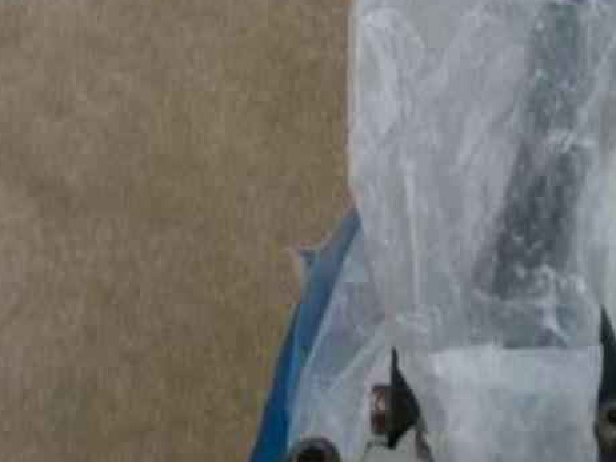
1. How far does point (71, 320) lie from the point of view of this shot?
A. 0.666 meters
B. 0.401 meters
B.
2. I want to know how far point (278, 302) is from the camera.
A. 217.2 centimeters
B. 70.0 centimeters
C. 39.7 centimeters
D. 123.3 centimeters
C.
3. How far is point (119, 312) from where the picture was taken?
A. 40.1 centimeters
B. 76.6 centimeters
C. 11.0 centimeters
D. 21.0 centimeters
A.
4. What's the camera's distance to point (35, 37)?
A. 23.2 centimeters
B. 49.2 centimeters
B.
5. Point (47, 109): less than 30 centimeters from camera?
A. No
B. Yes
A.
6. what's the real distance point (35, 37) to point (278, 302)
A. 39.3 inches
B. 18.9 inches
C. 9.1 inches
C.
